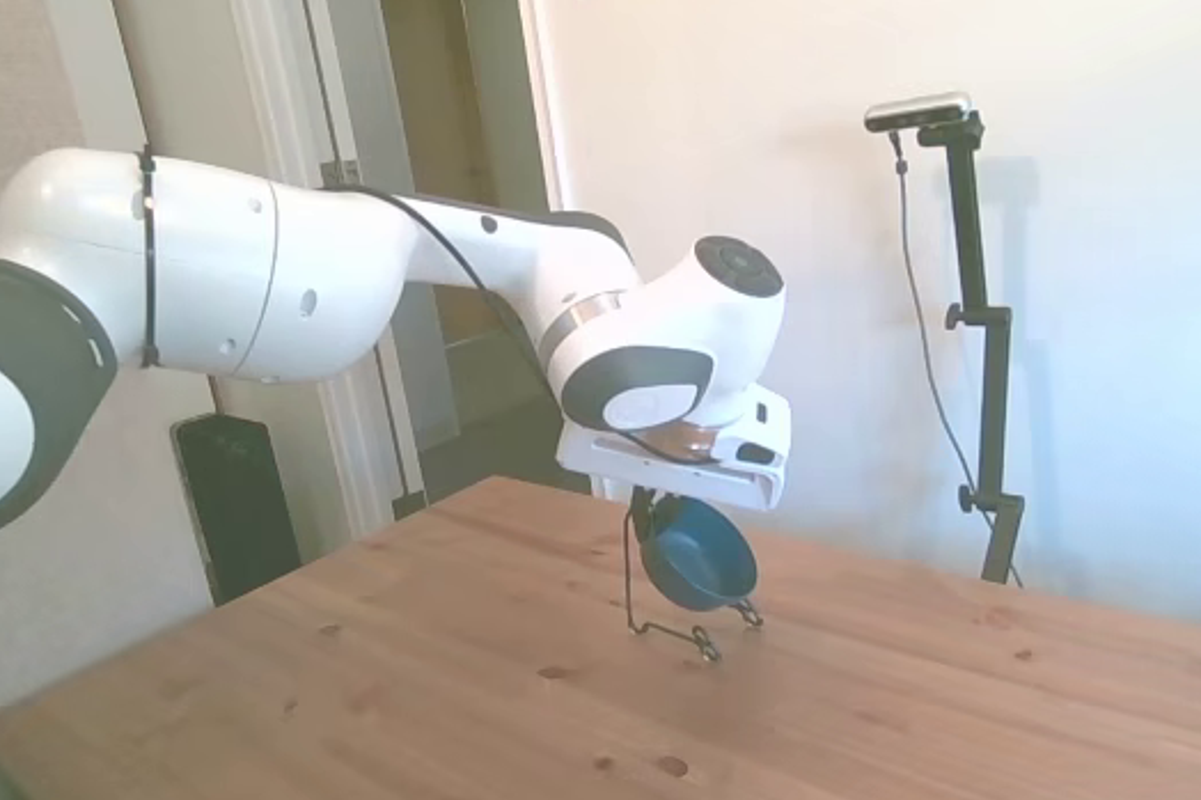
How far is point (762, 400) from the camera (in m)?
0.754
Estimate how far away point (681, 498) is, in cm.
81.5
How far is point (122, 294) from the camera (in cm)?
41.5
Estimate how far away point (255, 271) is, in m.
0.445
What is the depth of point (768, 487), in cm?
77.2
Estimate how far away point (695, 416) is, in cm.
69.2
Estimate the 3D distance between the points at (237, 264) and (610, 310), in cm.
25.2
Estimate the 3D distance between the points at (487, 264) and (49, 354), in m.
0.322
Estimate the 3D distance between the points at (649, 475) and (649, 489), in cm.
2.9
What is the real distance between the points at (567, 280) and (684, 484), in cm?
23.8
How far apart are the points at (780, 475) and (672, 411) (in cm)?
15.7
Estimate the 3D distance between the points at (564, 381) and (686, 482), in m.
0.217
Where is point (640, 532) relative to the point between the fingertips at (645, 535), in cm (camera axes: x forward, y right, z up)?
-2.1, -0.5, 0.6
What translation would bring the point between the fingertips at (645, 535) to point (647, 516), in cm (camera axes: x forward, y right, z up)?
-4.0, 0.1, 2.4
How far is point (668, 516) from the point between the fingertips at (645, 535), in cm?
5.5
